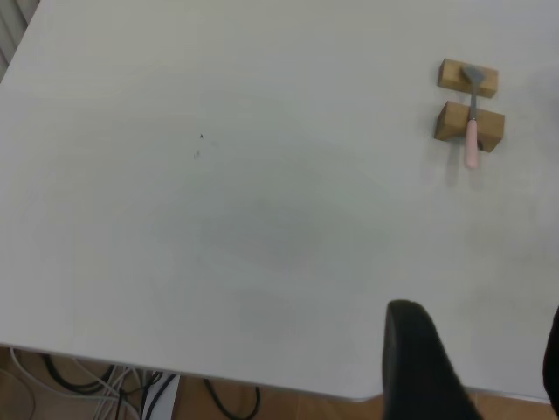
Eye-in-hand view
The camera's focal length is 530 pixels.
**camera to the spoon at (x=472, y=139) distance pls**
53.0 centimeters

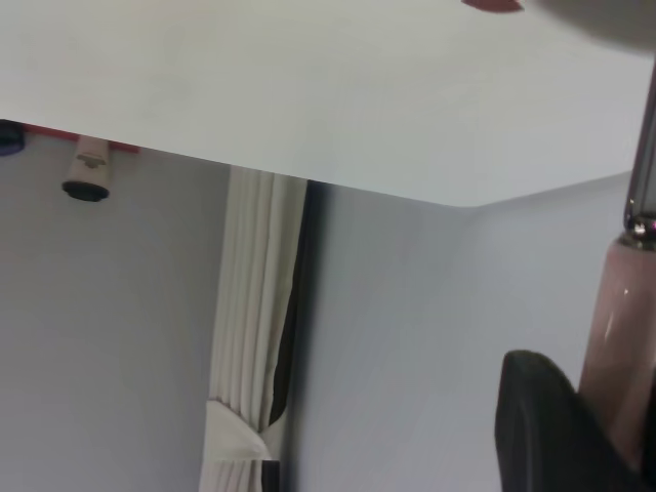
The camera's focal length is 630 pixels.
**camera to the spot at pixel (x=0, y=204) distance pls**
133.3 centimeters

